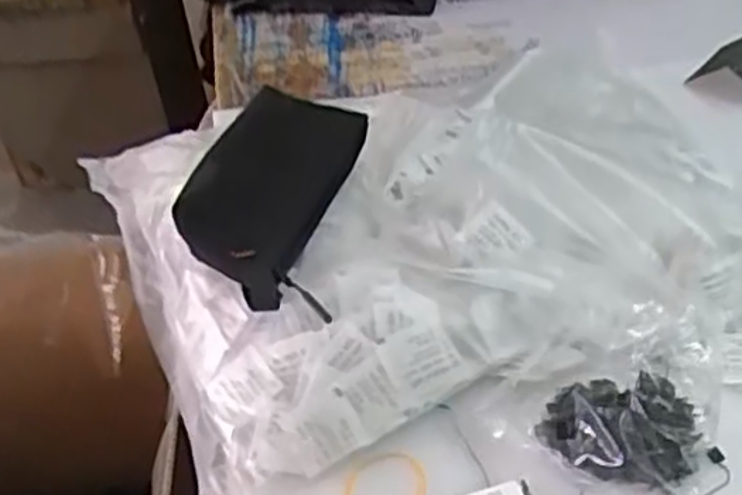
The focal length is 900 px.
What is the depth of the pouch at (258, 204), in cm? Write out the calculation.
Endpoints: (294, 96), (253, 311)
Actual size: about 14.8 cm
Size in pixels = sqrt((294 - 253)^2 + (311 - 96)^2) = 219 px
Distance = focal length * actual size / size in pixels = 900 * 14.8 / 219 = 60.8 cm
